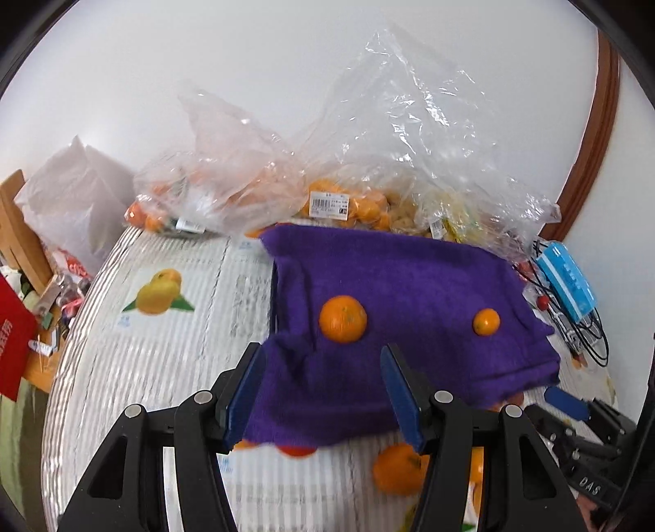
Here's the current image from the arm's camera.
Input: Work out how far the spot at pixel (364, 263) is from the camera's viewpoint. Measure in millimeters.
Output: 301mm
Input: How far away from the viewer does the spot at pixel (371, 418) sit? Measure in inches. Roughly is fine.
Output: 6in
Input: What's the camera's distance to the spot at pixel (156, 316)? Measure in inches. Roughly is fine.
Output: 8in
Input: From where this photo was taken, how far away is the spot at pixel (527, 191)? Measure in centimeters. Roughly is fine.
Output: 20cm
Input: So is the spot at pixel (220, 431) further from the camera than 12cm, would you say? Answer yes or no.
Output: No
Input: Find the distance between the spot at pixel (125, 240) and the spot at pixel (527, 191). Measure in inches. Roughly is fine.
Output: 20in
